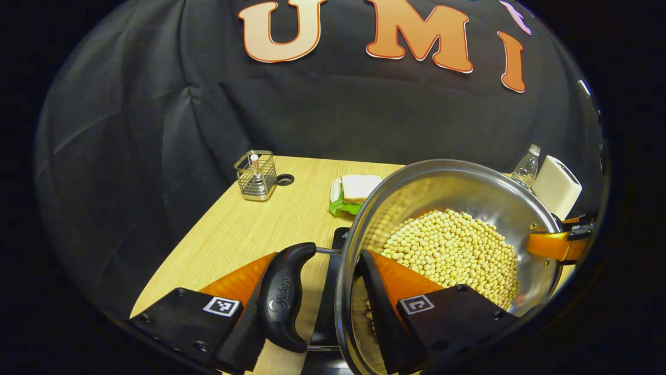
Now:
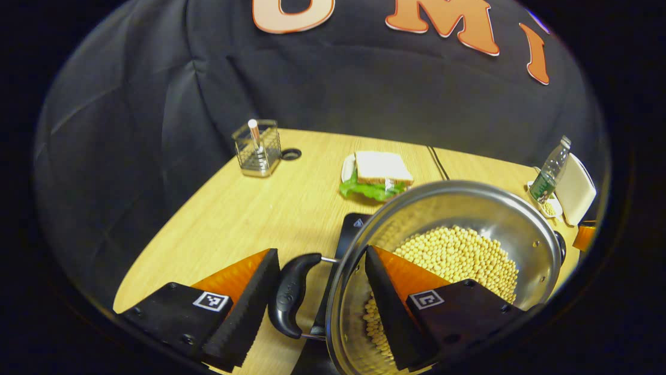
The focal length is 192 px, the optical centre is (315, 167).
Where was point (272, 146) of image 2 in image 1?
[269, 173]
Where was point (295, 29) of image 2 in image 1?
[284, 59]
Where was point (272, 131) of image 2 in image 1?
[268, 160]
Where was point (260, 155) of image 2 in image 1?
[258, 182]
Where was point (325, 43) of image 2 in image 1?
[312, 75]
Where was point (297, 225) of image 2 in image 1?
[297, 240]
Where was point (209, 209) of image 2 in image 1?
[216, 230]
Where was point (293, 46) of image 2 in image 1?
[283, 75]
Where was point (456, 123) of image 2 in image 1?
[434, 141]
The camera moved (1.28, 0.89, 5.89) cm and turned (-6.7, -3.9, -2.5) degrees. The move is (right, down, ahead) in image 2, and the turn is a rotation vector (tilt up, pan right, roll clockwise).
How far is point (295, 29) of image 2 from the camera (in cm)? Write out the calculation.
In image 1: (284, 59)
Lens distortion: too large to triangulate
Depth: about 41.9 cm
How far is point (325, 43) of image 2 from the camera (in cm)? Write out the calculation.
In image 1: (312, 75)
Lens distortion: too large to triangulate
Depth: about 43.5 cm
